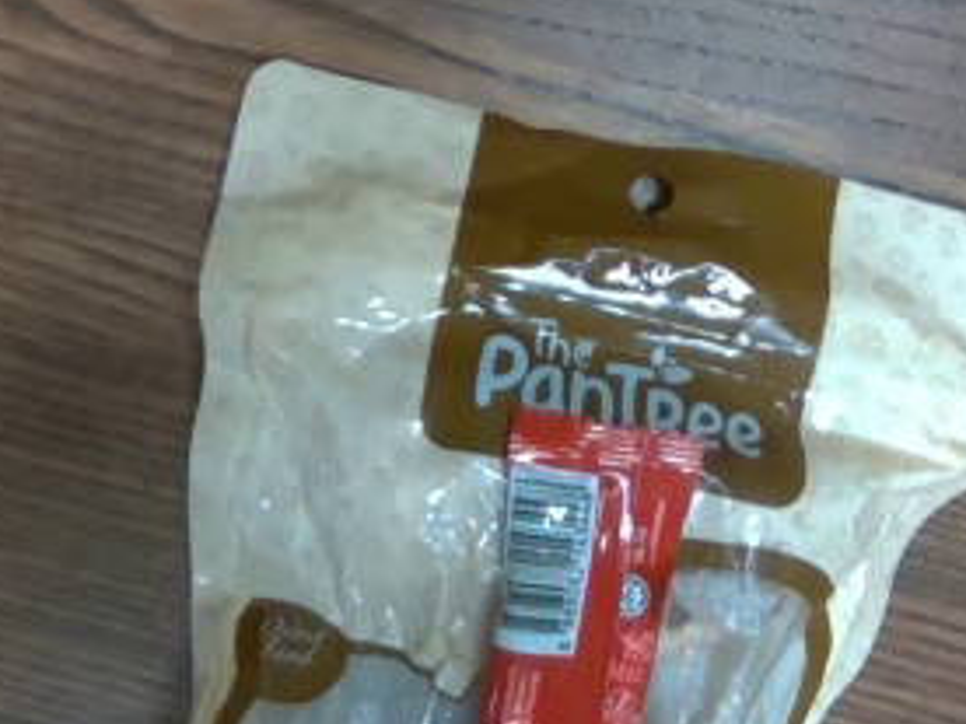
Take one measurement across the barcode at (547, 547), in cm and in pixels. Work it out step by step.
Actual span: about 3.1 cm
Endpoints: (536, 651), (556, 474)
Span in pixels = sqrt((556 - 536)^2 + (651 - 474)^2) = 178 px
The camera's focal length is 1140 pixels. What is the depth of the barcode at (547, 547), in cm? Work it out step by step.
Depth = focal length * actual span / span in pixels = 1140 * 3.1 / 178 = 19.9 cm
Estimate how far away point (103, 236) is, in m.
0.220
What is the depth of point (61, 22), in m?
0.212
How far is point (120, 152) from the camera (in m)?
0.216
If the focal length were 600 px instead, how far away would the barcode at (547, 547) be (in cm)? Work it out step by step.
Depth = focal length * actual span / span in pixels = 600 * 3.1 / 178 = 10.4 cm
